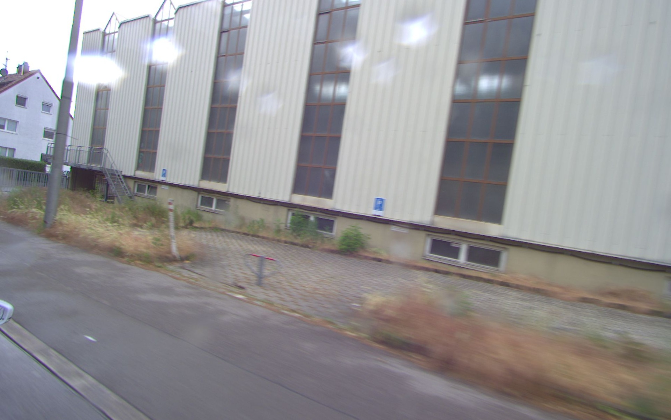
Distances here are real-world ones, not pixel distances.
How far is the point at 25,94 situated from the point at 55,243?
42234 mm

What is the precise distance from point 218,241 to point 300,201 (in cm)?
369

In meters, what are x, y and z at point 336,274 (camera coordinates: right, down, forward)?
(-0.02, 1.23, 8.05)

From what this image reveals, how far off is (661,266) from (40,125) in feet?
170

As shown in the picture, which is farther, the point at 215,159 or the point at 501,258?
the point at 215,159

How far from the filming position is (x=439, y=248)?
11118 mm

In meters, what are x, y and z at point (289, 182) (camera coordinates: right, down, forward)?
(-1.92, -1.44, 14.06)

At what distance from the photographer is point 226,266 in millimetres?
7459

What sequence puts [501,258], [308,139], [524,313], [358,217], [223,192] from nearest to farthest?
1. [524,313]
2. [501,258]
3. [358,217]
4. [308,139]
5. [223,192]

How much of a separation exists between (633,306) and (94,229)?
12953 millimetres

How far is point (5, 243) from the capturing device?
272 inches

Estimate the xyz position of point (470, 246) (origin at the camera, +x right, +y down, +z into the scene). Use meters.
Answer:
(4.11, 0.82, 10.66)

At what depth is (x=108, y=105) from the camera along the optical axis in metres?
21.8

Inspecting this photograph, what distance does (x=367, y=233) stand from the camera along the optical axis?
40.3 ft

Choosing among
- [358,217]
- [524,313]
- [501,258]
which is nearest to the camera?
[524,313]

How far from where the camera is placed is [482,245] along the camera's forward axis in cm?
1042

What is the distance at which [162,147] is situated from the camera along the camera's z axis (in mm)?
18706

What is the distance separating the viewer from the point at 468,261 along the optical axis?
34.9ft

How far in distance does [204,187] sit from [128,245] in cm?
1031

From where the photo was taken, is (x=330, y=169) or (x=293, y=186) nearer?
(x=330, y=169)

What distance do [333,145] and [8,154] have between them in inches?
1662

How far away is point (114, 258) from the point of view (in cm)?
679
